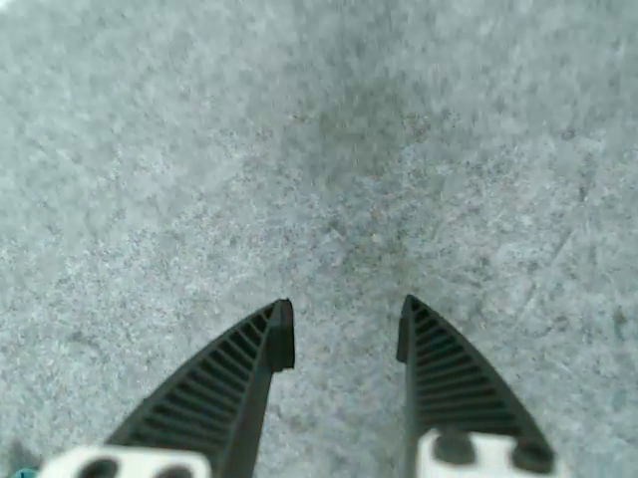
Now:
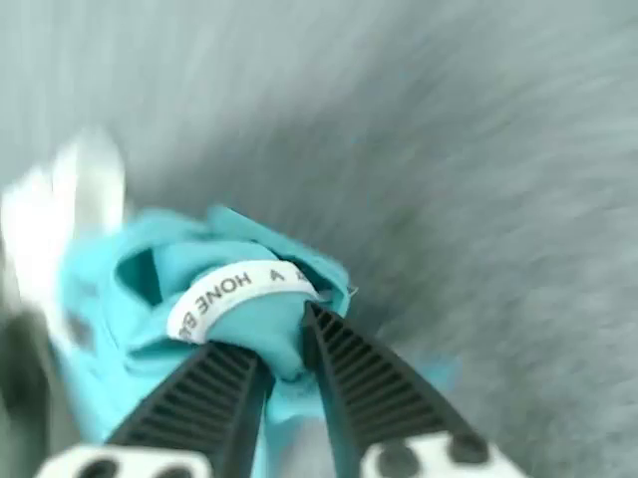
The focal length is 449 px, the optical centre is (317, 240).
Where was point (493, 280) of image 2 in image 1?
[371, 433]
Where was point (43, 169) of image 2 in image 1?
out of view
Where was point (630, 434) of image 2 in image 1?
out of view
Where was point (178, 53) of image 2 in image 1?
out of view
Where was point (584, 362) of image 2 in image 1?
out of view
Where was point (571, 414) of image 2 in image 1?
out of view
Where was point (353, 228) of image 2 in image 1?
hidden
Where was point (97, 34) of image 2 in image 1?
out of view
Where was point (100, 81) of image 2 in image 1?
out of view
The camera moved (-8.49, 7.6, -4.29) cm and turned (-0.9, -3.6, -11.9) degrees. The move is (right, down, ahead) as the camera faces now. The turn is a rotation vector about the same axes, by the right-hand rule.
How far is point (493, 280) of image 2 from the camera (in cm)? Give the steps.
Match in image 1: (371, 433)
Lens distortion: small
Corrected for the turn = (371, 433) rotated by (0.9, 3.6, 11.9) degrees = (359, 436)
Shift in y = 436 - 280 = 156 px
Pixels from centre = 436 - 240 = 196 px
Depth = (focal length × move down - pixels from centre × move ahead) / shift = (449 × 7.6 - 196 × (-4.29)) / 156 = (3412.4 - (-840.84)) / 156 = 4253.24 / 156 = 27.3 cm
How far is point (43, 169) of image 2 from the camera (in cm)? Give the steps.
Match in image 1: out of view, so can't triangulate
Depth by eye ≈ 32.3 cm
